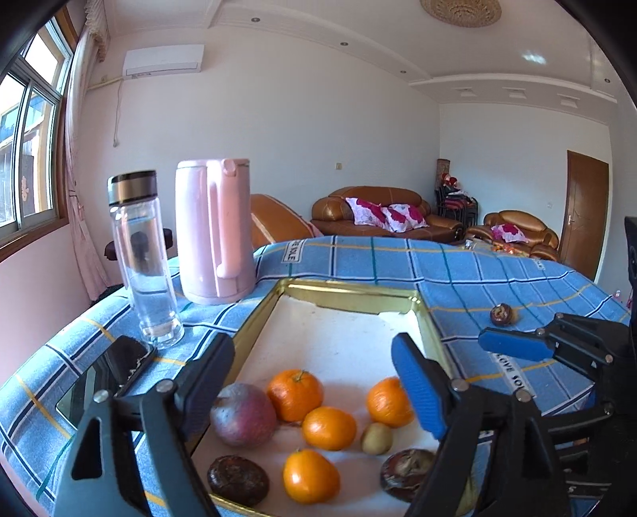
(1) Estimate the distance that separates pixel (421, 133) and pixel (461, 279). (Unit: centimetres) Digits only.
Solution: 424.6
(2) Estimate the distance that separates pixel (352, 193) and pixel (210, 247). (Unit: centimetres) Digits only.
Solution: 272.4
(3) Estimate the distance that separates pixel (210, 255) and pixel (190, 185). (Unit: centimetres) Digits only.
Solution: 11.0
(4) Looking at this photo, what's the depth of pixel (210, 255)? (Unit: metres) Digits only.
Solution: 0.343
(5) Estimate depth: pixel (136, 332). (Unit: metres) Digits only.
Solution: 0.267
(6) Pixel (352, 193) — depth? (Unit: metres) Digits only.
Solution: 2.819
